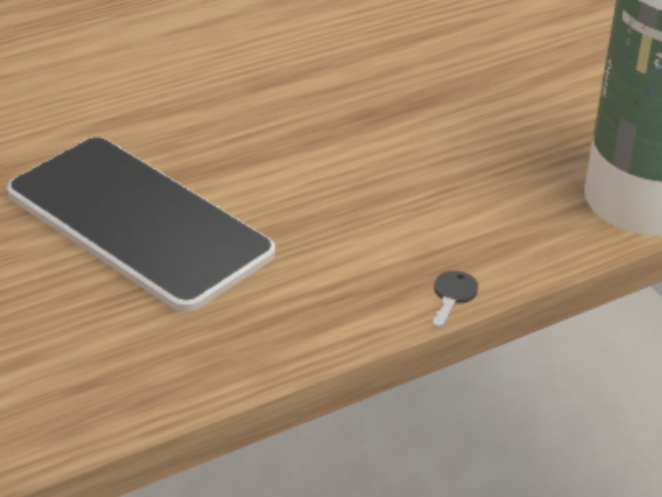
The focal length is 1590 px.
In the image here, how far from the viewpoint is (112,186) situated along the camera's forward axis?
0.94 m

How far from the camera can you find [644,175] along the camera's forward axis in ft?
2.98

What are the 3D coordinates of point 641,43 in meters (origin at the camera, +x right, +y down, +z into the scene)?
(0.170, -0.112, 0.862)

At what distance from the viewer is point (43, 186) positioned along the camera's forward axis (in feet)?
3.06

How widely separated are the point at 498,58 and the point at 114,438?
0.43 metres

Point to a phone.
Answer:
[142, 222]

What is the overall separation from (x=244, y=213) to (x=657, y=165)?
0.24 m

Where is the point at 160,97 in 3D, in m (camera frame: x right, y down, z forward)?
(-0.111, -0.098, 1.025)

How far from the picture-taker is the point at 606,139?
0.92 meters

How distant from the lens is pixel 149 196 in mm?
930

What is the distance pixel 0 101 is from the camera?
1.01 metres

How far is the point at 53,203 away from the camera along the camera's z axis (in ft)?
3.02

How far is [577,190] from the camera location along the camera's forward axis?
0.97 m
